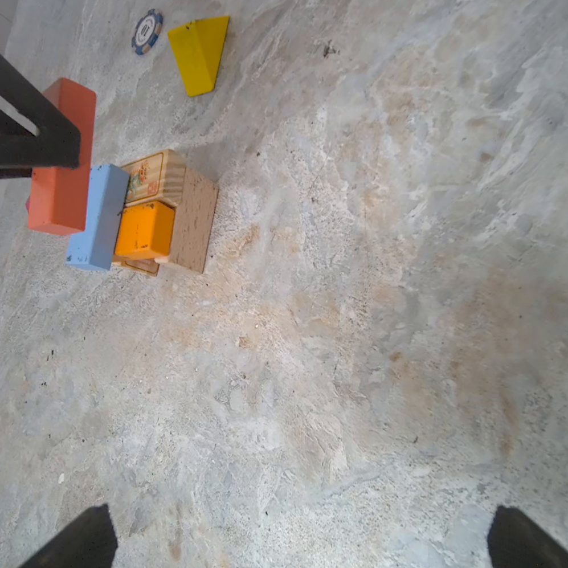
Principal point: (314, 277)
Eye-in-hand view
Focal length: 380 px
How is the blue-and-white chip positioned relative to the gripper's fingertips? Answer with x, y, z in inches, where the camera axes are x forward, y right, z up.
(10.2, -5.4, 11.4)

